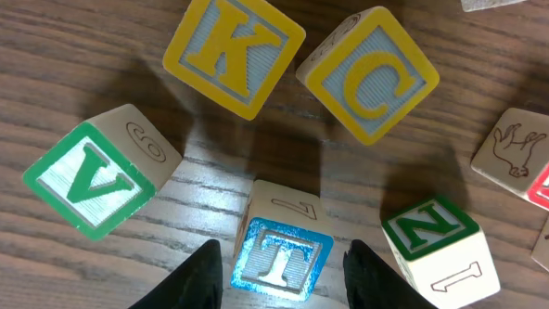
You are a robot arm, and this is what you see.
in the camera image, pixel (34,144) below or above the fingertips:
above
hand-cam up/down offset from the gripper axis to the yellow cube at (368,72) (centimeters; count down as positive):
-5.4
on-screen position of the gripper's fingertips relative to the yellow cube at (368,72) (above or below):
below
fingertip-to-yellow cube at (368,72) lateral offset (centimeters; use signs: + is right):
+2.6
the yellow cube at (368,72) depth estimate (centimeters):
8.5
